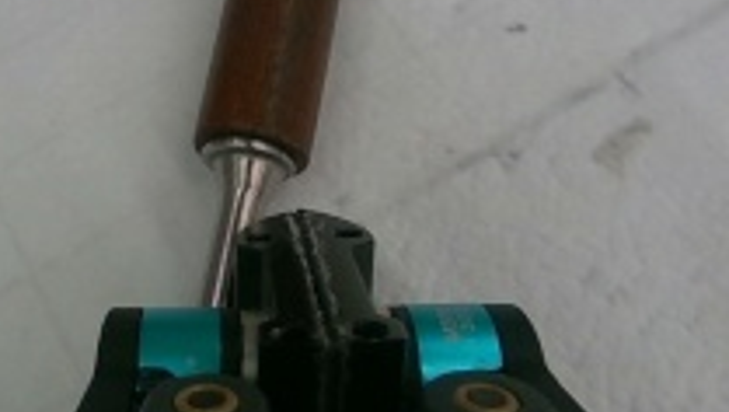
How far back from the lens is the spot at pixel (476, 120) (millimetres)? No need to be exact. Return JSON.
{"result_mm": 126}
From the camera's point of view, is the spot at pixel (284, 263) or the spot at pixel (437, 109) farther away? Return JSON.
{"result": "spot at pixel (437, 109)"}
is the spot at pixel (500, 263) closer than 300 mm to the camera
Return JSON.
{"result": true}
the depth at the spot at pixel (312, 5) (millimetres)? No need to be exact. Return JSON.
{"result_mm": 116}
80 mm: is the spot at pixel (598, 225) farther than that from the camera? Return JSON.
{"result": true}
